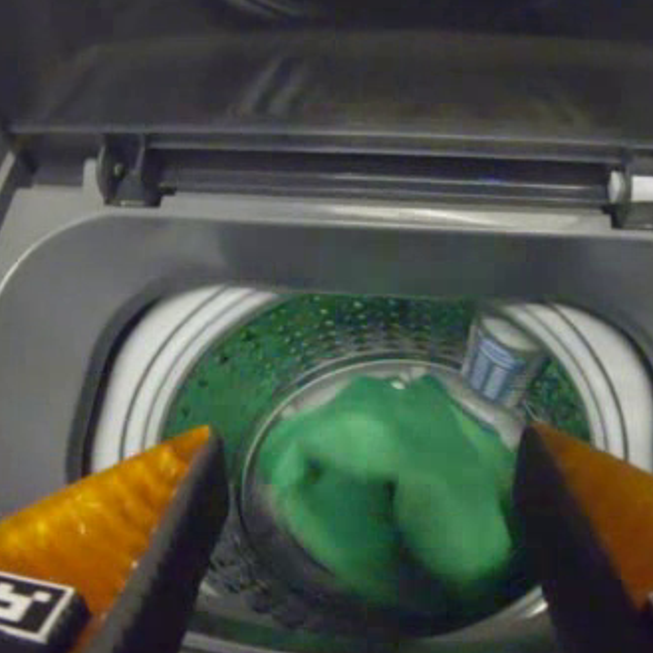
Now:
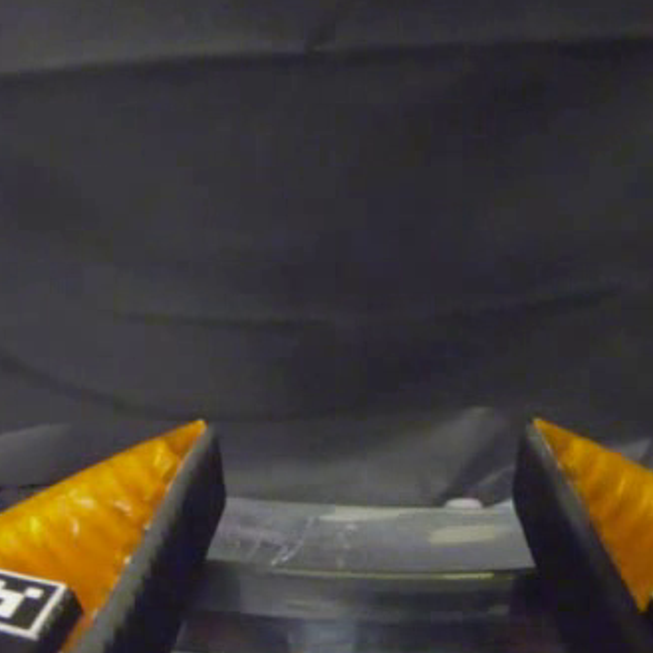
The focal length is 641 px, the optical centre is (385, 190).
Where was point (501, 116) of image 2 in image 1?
out of view
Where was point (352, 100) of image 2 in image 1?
out of view
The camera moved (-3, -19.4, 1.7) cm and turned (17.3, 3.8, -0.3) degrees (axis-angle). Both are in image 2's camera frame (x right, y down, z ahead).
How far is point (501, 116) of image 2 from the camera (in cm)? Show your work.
In image 1: out of view, so can't triangulate
Depth by eye: about 44.6 cm
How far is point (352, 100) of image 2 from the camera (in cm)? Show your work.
In image 1: out of view, so can't triangulate
Depth by eye: about 43.0 cm
